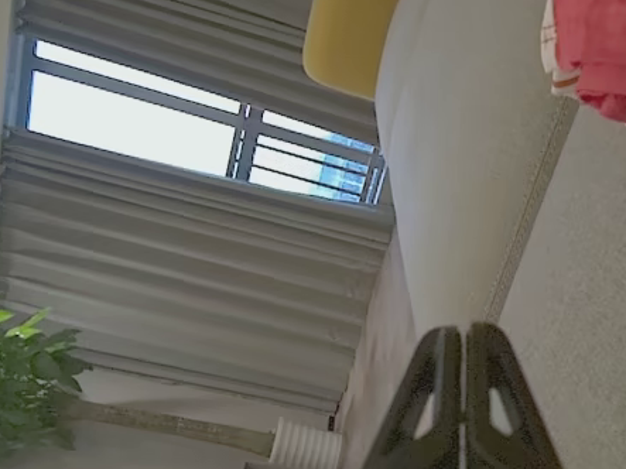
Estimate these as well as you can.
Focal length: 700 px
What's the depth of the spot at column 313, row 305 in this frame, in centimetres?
408.1 centimetres.
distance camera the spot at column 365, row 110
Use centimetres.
371.6 centimetres.
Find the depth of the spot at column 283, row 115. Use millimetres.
3790 millimetres.
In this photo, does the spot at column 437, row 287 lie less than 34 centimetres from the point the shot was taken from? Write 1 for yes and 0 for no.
0
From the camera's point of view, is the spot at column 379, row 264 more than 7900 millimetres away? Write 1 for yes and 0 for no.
0
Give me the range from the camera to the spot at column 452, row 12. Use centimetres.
112.7 centimetres.
